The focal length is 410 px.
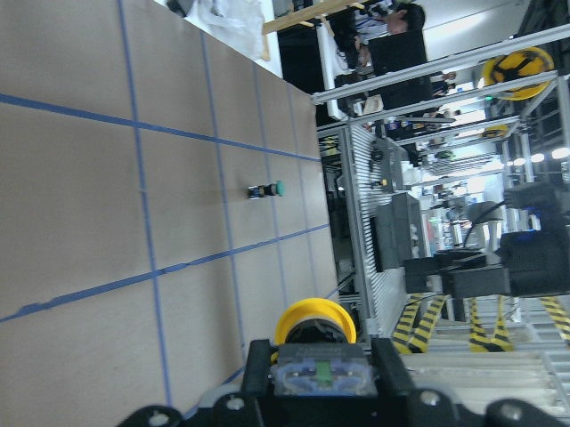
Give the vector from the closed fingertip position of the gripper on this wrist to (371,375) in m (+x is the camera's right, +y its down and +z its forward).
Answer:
(0.015, -0.005, -0.027)

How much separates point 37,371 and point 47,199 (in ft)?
0.649

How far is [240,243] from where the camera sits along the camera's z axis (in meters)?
0.917

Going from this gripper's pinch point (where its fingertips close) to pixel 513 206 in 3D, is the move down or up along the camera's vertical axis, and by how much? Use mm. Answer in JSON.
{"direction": "up", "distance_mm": 67}

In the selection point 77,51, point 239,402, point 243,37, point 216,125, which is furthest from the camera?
point 243,37

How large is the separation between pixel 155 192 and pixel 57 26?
0.268 metres

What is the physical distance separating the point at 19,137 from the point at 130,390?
1.188ft

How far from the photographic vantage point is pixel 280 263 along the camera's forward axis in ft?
3.591

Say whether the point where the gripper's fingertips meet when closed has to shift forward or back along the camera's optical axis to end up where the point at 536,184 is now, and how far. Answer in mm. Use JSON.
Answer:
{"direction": "forward", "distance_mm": 304}

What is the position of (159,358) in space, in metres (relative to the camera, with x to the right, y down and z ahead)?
(-0.196, 0.220, 0.636)

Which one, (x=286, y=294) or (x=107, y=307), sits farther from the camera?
(x=286, y=294)

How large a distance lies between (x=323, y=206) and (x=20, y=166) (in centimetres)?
113.7

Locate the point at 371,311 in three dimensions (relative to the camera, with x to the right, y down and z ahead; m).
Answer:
(0.420, 0.482, 2.058)

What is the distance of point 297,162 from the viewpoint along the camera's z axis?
1327mm

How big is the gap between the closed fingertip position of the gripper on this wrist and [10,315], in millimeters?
419

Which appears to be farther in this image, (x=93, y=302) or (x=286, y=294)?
(x=286, y=294)

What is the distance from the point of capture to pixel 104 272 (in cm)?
56.3

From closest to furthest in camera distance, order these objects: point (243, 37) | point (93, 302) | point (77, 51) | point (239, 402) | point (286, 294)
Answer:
point (239, 402), point (93, 302), point (77, 51), point (286, 294), point (243, 37)

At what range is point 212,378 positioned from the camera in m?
0.752

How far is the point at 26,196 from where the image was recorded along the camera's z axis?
1.560ft

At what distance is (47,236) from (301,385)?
1.531 feet

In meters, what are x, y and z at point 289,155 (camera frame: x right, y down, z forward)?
(0.005, -0.184, 1.269)

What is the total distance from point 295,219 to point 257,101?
0.358 meters

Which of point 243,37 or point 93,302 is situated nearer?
point 93,302

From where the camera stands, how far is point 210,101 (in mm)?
886

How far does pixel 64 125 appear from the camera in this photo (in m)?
0.536

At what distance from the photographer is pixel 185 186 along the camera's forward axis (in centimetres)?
76.1
